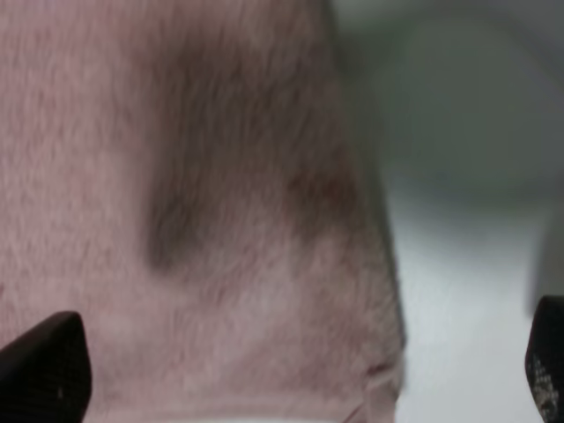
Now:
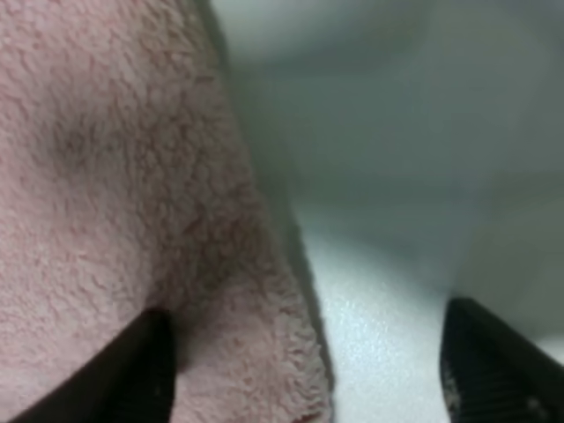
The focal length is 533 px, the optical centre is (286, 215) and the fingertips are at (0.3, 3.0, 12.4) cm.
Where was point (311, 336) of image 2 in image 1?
[389, 292]
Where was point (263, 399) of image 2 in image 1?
[343, 346]
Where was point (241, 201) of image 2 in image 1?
[340, 160]
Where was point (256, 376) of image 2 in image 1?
[339, 325]
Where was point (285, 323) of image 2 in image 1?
[368, 277]
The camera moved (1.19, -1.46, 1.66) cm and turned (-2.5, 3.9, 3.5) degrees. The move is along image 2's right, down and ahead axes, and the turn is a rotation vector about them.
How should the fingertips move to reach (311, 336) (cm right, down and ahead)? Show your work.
Match in image 1: (389, 292)
Lens distortion: small
Without the rotation = (389, 292) rotated by (2.5, -3.9, -3.5) degrees = (355, 262)
Disparity in y = 262 - 336 = -74 px
Pixels from centre = 262 - 215 = 47 px
Depth = (focal length × move down - pixels from centre × move ahead) / disparity = (533 × (-1.46) - 47 × 1.66) / (-74) = (-778.18 - 78.02) / (-74) = -856.2 / (-74) = 11.6 cm
Right of the camera = (x - centre x) × depth / focal length = (311 - 286) × 11.6 / 533 = 0.5 cm
Down from the camera = (y - centre y) × depth / focal length = (336 - 215) × 11.6 / 533 = 2.6 cm
From the fingertips = (right, down, depth) - fingertips = (0.5, 2.6, 11.6) - (0.3, 3.0, 12.4) = (0.2, -0.4, -0.8) cm
Would the fingertips close on that exact spot? yes
